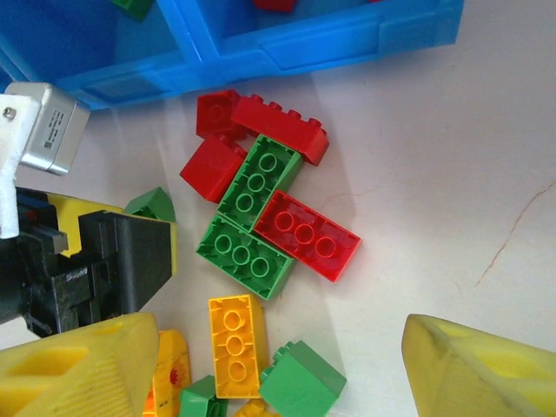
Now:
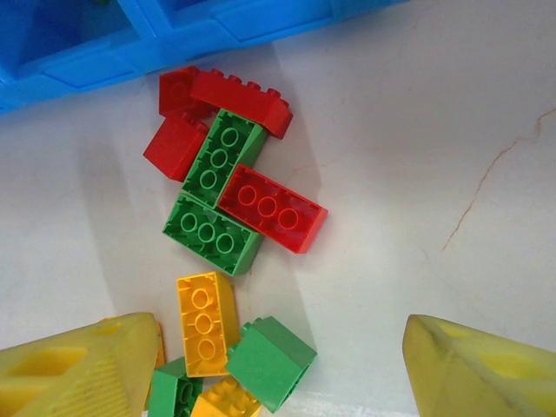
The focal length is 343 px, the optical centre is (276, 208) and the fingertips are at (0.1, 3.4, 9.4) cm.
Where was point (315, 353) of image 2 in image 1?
[345, 379]
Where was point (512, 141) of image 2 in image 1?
[549, 184]
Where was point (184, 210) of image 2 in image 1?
[218, 231]
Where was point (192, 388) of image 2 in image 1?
[218, 408]
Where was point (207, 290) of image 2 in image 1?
[239, 312]
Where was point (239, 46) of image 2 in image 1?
[280, 74]
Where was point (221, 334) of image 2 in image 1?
[254, 357]
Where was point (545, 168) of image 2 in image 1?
out of view
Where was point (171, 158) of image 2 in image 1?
[207, 179]
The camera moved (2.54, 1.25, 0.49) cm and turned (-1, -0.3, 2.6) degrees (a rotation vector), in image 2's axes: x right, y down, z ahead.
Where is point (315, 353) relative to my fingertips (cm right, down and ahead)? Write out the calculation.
Same point in image 1: (345, 379)
Lens distortion: small
With the camera's turn undone = (345, 379) rotated by (1, 0.3, -2.6) degrees = (354, 368)
Shift in x = 354 - 315 = 39 px
Pixels from centre = 354 - 276 = 78 px
Depth = (focal length * move right - pixels from centre * move ahead) / shift = (343 * 2.54 - 78 * 0.49) / 39 = (871.22 - 38.22) / 39 = 833 / 39 = 21.4 cm
Right of the camera = (x - centre x) * depth / focal length = (315 - 276) * 21.4 / 343 = 2.4 cm
Down from the camera = (y - centre y) * depth / focal length = (353 - 208) * 21.4 / 343 = 9.0 cm
Offset = (right, down, depth) - fingertips = (2.4, 9.0, 21.4) - (0.1, 3.4, 9.4) = (2.3, 5.6, 12.0) cm
Between the fingers? no
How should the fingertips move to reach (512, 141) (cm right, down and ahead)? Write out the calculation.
Same point in image 1: (549, 184)
Lens distortion: small
With the camera's turn undone = (549, 184) rotated by (1, 0.3, -2.6) degrees = (551, 165)
Shift in x = 551 - 512 = 39 px
Pixels from centre = 551 - 276 = 275 px
Depth = (focal length * move right - pixels from centre * move ahead) / shift = (343 * 2.54 - 275 * 0.49) / 39 = (871.22 - 134.75) / 39 = 736.47 / 39 = 18.9 cm
Right of the camera ≈ 13.2 cm
Down from the camera ≈ -3.8 cm
Offset = (right, down, depth) - fingertips = (13.2, -3.8, 18.9) - (0.1, 3.4, 9.4) = (13.1, -7.2, 9.5) cm
Between the fingers? no
